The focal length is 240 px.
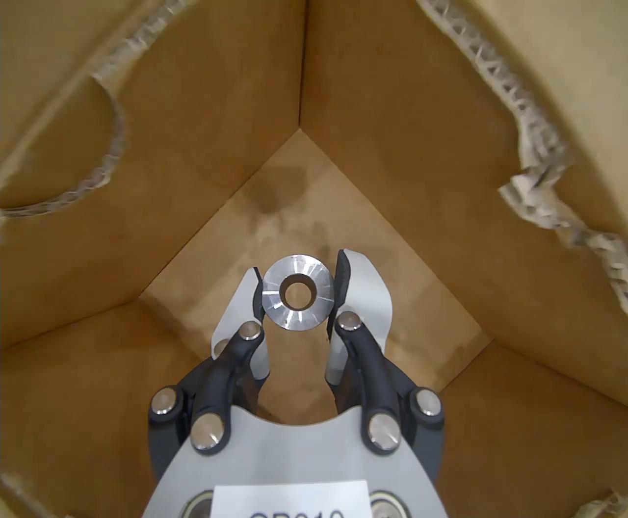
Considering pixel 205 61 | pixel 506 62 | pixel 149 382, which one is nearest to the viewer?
pixel 506 62

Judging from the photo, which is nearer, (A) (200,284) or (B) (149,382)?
(B) (149,382)

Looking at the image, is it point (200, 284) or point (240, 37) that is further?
point (200, 284)

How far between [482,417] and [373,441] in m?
0.220

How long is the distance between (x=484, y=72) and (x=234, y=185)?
177 mm

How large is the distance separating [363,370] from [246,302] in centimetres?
5.4

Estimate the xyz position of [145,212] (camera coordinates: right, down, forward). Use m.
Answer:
(-0.087, -0.024, 0.127)

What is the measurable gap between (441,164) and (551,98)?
0.182 ft

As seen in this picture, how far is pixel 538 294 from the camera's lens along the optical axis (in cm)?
12.8

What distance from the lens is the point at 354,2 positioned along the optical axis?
7.9 centimetres

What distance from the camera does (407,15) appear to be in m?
0.071

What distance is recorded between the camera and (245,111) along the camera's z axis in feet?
0.419

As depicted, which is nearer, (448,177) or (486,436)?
(448,177)

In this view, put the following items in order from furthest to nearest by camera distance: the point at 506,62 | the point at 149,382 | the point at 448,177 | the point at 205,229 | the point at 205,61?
the point at 205,229, the point at 149,382, the point at 448,177, the point at 205,61, the point at 506,62

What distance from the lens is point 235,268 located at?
217 millimetres

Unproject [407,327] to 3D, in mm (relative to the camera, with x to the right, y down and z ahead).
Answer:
(101, 70, 234)

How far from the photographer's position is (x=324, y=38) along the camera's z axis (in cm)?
10.5

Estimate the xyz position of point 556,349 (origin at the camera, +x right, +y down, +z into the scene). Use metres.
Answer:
(0.174, 0.064, 0.151)

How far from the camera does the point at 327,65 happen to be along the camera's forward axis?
120 millimetres

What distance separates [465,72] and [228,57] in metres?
0.087

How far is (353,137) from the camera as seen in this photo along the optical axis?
158 mm

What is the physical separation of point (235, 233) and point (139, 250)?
79 mm

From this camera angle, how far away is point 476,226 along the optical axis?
0.129 meters
